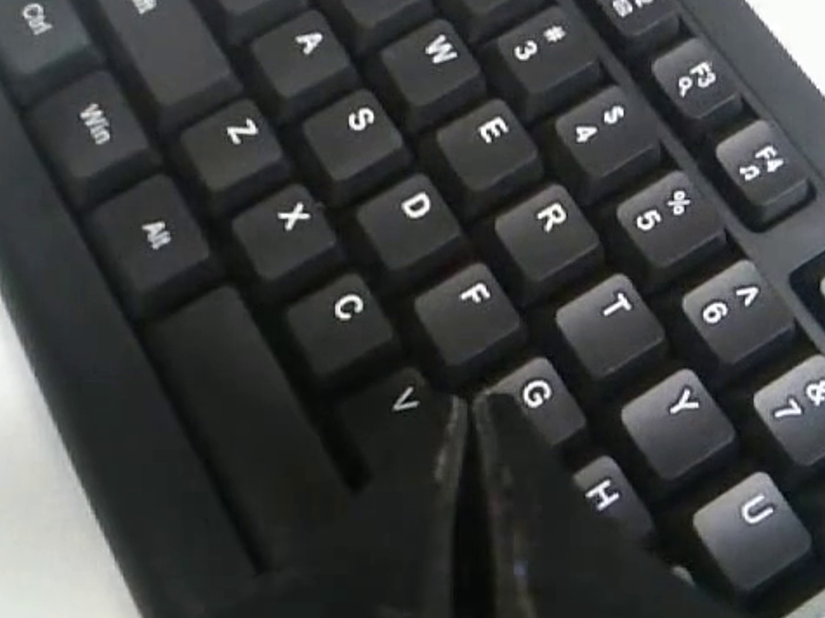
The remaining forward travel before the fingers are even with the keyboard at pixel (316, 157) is 5 centimetres.
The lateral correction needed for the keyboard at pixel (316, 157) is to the left.
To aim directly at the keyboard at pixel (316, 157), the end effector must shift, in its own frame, up.
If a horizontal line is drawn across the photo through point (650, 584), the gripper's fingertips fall above it.
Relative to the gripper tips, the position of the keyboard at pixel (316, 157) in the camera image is higher.
